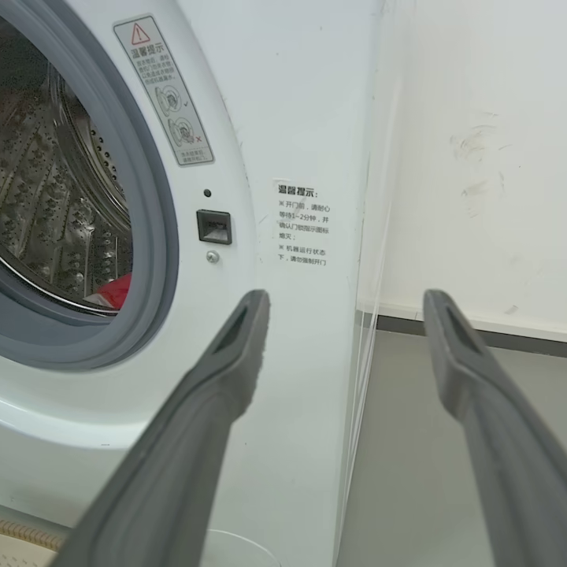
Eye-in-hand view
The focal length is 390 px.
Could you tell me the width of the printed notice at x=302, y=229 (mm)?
32 millimetres.

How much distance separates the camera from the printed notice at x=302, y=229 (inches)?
8.7 inches.

